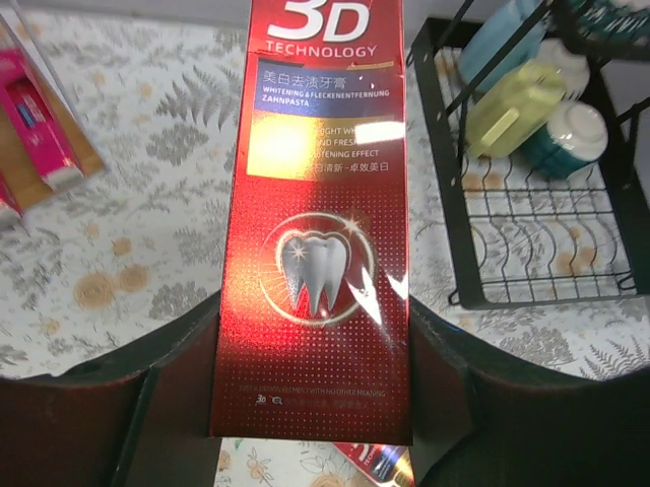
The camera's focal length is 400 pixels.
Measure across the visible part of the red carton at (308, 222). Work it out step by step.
Physical span ≈ 5.3 cm
Endpoints: (230, 222), (407, 222)
Span in pixels = 407 - 230 = 177 px
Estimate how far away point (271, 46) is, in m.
0.136
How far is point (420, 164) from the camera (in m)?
0.558
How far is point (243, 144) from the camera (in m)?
0.125
